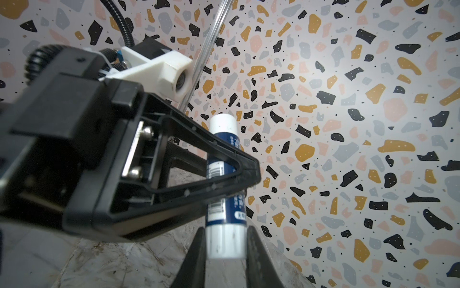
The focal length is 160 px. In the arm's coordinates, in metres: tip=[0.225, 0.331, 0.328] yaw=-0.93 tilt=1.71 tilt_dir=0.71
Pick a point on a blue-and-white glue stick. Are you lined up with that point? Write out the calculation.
Blue-and-white glue stick: pixel (226, 216)
Spot straight below the gripper: (224, 234)
Offset right in the picture ~ -0.006 m
Offset up in the picture ~ -0.001 m
Picture right, in the arm's axes = (cos(yaw), sin(yaw)) = (cos(-0.93), sin(-0.93)) = (0.598, -0.802)
Picture up, in the arm's axes = (-sin(yaw), cos(yaw)) = (0.802, 0.598)
Move = offset right * picture right + offset up * picture up = -0.006 * (0.598, -0.802) + (-0.001) * (0.802, 0.598) = (-0.004, 0.004) m
Target = tip + move = (0.225, 0.331) + (-0.004, 0.004) = (0.221, 0.335) m
Distance to move = sqrt((-0.004)**2 + 0.004**2) = 0.006 m
Lined up (within 0.02 m)? 0.006 < 0.02, so yes
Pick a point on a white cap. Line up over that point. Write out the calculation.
White cap: pixel (222, 123)
Spot straight below the gripper: (224, 234)
Offset right in the picture ~ -0.025 m
Offset up in the picture ~ 0.046 m
Picture right, in the arm's axes = (cos(yaw), sin(yaw)) = (cos(-0.93), sin(-0.93)) = (0.598, -0.802)
Picture up, in the arm's axes = (-sin(yaw), cos(yaw)) = (0.802, 0.598)
Move = offset right * picture right + offset up * picture up = -0.025 * (0.598, -0.802) + 0.046 * (0.802, 0.598) = (0.022, 0.048) m
Target = tip + move = (0.225, 0.331) + (0.022, 0.048) = (0.247, 0.379) m
Distance to move = sqrt(0.022**2 + 0.048**2) = 0.053 m
Lined up before the move (within 0.02 m)? 0.053 >= 0.02, so no
